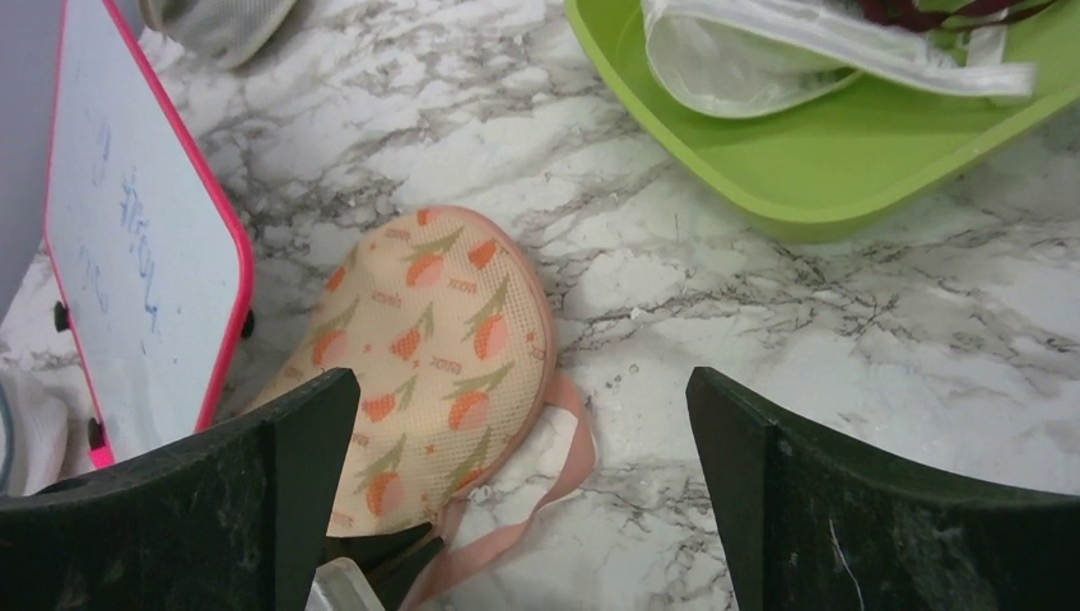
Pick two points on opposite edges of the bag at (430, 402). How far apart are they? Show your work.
Real size ≈ 23.7 cm
Edges: (346, 258), (513, 543)
Size in pixels = sqrt((513 - 346)^2 + (543 - 258)^2) = 330 px
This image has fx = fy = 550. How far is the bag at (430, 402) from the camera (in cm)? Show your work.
Depth = focal length * real size / size in pixels = 550 * 23.7 / 330 = 39.5 cm
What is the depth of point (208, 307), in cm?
29.6
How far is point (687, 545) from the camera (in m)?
0.30
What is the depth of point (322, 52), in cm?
57.9
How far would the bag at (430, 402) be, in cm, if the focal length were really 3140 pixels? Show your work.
Depth = focal length * real size / size in pixels = 3140 * 23.7 / 330 = 225.5 cm
